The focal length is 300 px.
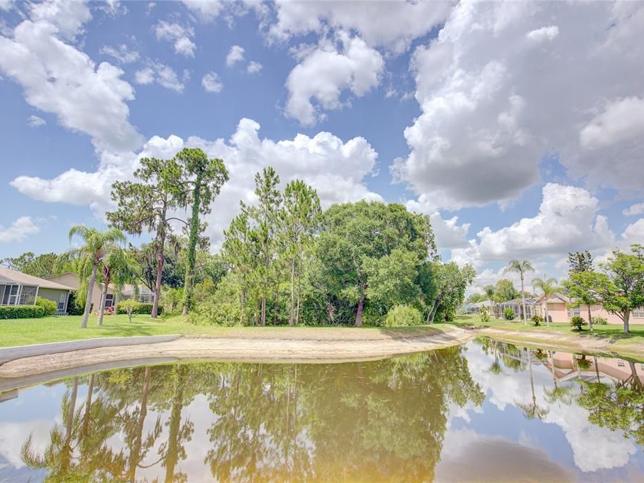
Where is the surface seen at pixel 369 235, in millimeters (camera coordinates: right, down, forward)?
(5216, -569, 32147)

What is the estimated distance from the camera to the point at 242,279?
28.6m

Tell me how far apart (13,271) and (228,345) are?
27.3m

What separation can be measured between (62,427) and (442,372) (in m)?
17.0

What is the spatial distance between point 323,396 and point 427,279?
26453 mm

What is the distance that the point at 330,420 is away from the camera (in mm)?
9559

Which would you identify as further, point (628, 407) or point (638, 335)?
point (638, 335)

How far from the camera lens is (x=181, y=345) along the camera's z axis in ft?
71.3

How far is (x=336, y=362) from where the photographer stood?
19508 mm

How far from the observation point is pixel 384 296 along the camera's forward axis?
28049mm

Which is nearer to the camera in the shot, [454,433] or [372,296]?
[454,433]

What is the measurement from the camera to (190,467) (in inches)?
260

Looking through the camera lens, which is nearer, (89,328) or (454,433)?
(454,433)

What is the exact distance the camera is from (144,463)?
21.8 feet

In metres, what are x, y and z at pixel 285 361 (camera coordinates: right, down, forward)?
(-2.36, 7.88, 19.59)

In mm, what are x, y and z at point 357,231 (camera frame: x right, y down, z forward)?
(3744, -1002, 31372)

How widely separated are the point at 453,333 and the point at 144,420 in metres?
38.4

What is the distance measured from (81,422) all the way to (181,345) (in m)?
13.5

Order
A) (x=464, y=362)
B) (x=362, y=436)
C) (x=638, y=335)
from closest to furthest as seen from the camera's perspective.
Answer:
(x=362, y=436) → (x=464, y=362) → (x=638, y=335)

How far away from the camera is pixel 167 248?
38.0 m

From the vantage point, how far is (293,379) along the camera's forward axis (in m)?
14.7

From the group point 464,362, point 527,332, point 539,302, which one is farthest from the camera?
point 539,302

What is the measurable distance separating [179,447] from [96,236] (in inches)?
783
